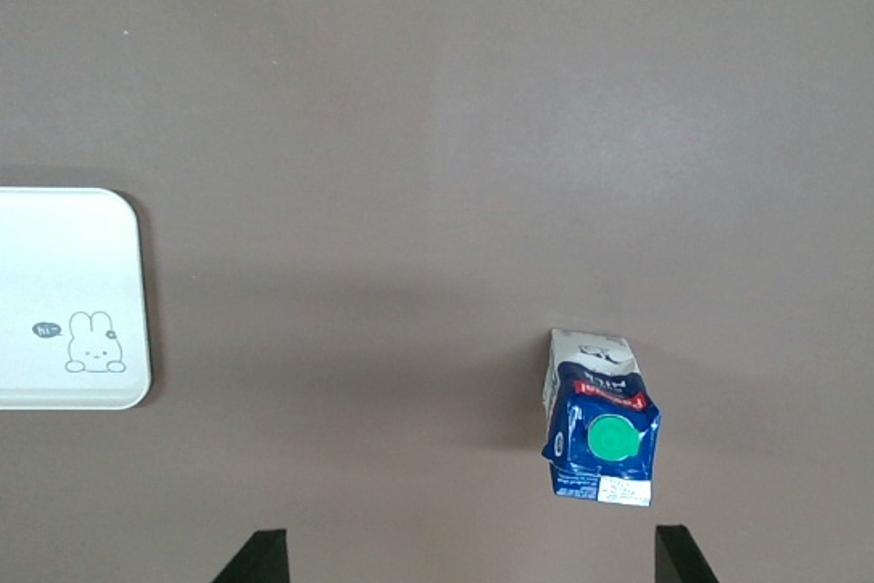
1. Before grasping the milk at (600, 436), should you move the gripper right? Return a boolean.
true
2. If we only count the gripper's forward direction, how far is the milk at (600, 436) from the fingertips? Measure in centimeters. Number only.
26.4
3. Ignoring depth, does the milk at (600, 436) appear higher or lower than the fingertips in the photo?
higher
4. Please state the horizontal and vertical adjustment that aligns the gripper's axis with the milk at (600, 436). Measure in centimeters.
right 7.4 / down 5.9
